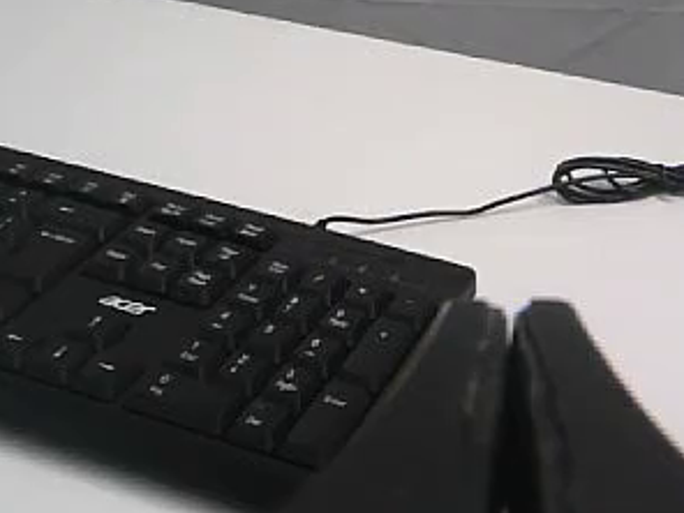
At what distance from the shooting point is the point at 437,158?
558mm

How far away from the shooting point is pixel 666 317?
0.444 metres

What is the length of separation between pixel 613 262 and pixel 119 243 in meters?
0.202

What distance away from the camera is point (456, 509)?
0.077 m

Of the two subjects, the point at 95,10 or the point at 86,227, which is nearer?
the point at 86,227

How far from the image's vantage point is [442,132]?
58.3 centimetres

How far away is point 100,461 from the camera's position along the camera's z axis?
0.386 meters

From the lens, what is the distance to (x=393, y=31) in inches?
42.94

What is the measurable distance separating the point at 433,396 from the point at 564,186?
441mm

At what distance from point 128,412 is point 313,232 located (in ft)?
0.381

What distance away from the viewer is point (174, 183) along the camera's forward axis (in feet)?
1.781

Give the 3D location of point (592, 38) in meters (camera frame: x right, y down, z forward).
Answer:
(0.227, -0.198, 1.007)

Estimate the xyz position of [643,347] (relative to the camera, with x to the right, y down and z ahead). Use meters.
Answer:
(0.114, 0.035, 0.430)

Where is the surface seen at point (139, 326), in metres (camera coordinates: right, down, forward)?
(-0.070, 0.024, 0.418)

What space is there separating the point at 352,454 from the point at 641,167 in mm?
469

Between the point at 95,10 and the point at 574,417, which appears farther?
the point at 95,10

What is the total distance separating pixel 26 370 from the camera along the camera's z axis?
0.402 meters

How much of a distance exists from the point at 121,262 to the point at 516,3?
2.175 feet

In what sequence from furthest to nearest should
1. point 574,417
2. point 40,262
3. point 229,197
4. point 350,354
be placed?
point 229,197 > point 40,262 > point 350,354 > point 574,417

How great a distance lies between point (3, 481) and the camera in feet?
1.265

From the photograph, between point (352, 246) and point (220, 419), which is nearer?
point (220, 419)

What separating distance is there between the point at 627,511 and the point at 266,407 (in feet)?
1.024

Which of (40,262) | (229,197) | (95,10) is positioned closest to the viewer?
(40,262)
